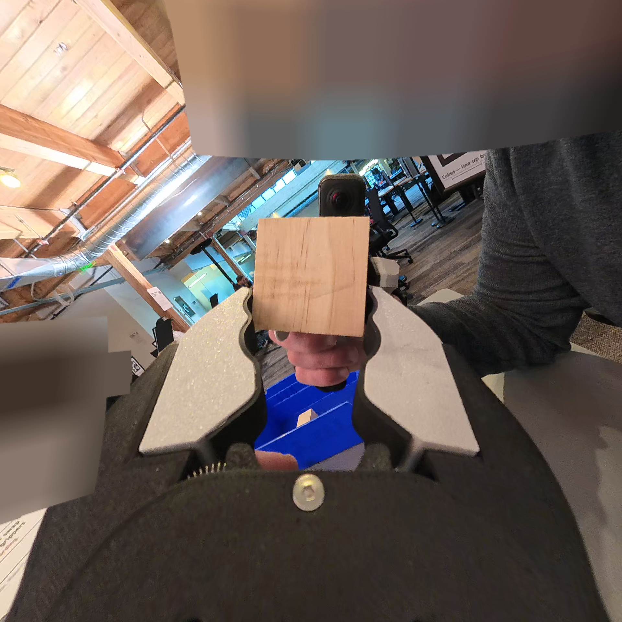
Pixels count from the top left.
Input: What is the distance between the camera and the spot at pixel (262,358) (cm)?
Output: 398 centimeters
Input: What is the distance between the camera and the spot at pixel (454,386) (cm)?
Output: 7 centimeters
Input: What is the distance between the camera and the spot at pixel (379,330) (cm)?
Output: 10 centimeters
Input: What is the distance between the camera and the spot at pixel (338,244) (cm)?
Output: 11 centimeters
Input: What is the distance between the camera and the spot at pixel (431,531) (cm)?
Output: 4 centimeters
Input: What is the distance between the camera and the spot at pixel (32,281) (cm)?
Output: 328 centimeters
